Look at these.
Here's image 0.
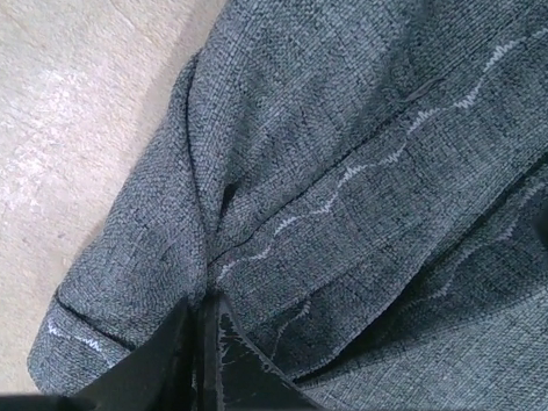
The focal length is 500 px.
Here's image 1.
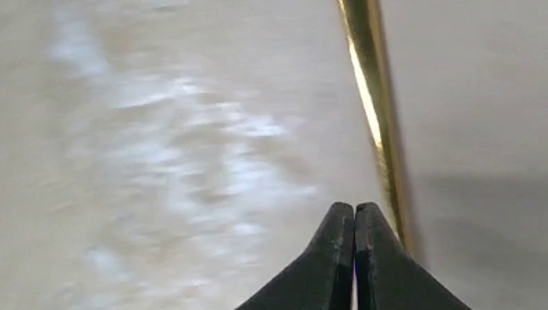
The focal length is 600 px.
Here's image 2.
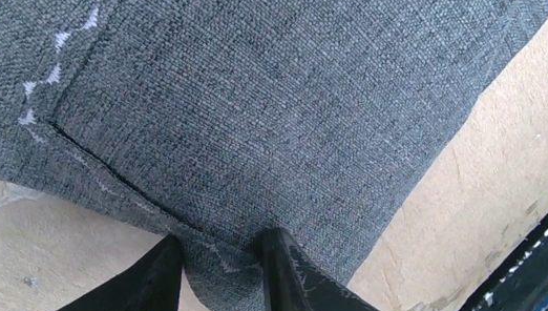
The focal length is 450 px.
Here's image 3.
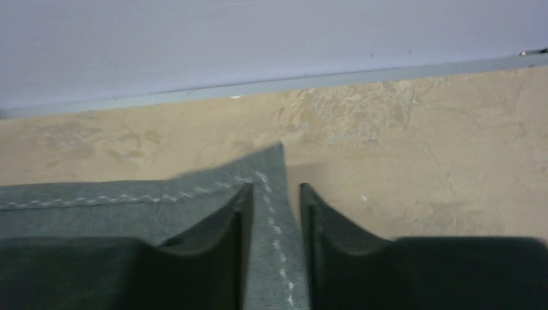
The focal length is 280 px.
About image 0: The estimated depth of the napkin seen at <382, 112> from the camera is 132 millimetres.
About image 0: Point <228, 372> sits 88 millimetres from the camera.
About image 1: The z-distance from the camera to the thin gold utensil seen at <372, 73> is 167 millimetres.
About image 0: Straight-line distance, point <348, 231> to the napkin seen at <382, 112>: 33 millimetres.
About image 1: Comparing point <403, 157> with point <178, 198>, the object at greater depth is point <178, 198>.
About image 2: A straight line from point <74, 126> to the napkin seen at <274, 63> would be 61 millimetres long.
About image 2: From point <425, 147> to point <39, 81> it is 142 millimetres.
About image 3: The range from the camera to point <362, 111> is 321 millimetres.
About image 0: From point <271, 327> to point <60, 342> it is 64 millimetres.
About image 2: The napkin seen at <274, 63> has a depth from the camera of 138 millimetres.
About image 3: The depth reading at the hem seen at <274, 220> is 260 millimetres.
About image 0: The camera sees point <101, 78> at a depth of 134 millimetres.
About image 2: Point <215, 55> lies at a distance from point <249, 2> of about 17 millimetres.
